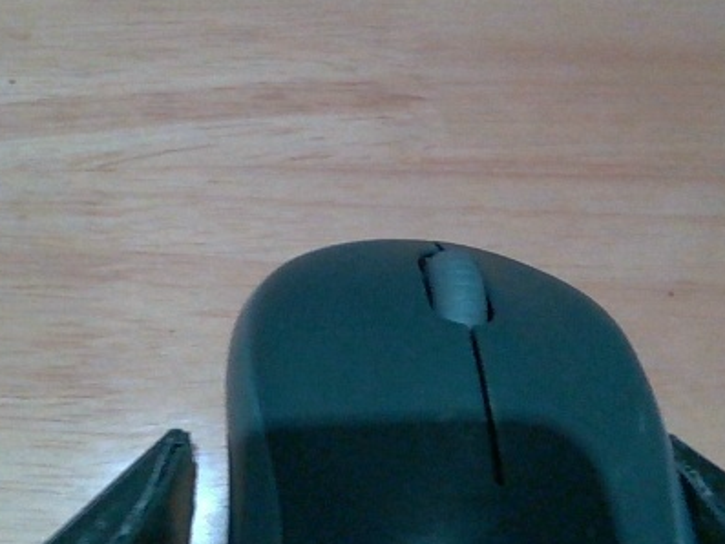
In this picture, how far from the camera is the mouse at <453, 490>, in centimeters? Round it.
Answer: approx. 8 centimeters
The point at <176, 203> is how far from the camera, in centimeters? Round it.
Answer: approx. 14 centimeters
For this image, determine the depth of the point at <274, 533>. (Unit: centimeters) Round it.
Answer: approx. 8 centimeters
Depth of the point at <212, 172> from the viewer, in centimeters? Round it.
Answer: approx. 14 centimeters
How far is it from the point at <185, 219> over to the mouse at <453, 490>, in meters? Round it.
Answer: approx. 0.08 meters
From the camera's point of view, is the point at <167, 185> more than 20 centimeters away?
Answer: no
